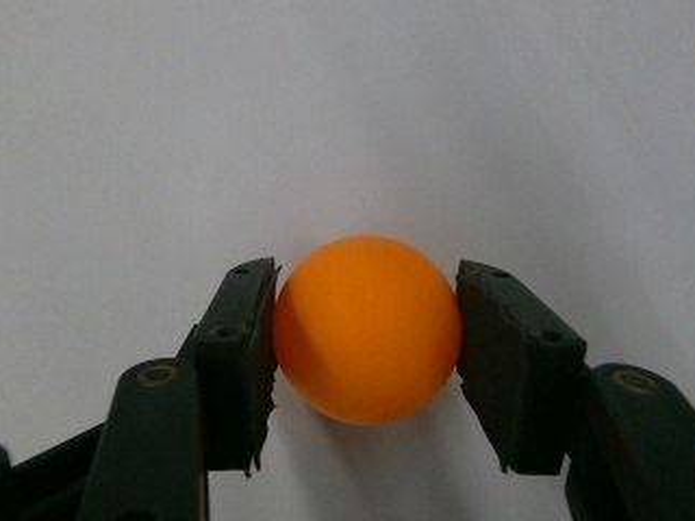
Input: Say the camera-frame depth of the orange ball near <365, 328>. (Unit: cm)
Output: 8.0
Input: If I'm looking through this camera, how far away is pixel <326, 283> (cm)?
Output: 8.5
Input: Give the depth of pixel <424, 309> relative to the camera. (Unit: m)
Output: 0.084
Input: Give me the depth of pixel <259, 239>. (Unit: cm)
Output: 12.7
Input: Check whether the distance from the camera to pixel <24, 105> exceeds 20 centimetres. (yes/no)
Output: No
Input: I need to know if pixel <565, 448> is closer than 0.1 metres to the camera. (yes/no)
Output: Yes
